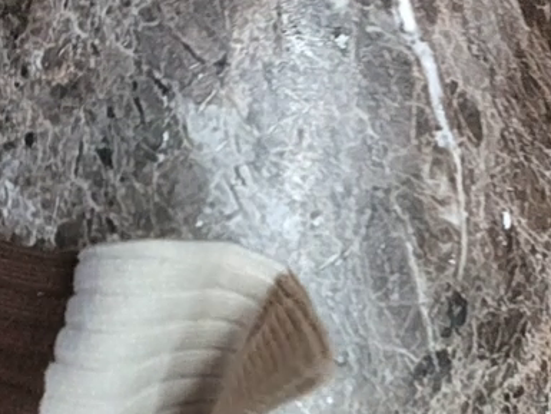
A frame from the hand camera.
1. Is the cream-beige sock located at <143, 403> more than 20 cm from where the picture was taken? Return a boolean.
False
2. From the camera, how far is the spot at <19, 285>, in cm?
I'd estimate 8.7 cm.
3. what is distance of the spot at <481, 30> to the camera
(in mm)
It's roughly 142 mm from the lens.
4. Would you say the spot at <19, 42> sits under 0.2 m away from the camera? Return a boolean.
True
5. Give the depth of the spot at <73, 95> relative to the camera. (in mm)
It's 100 mm away.
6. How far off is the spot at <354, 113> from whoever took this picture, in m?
Close to 0.123 m.
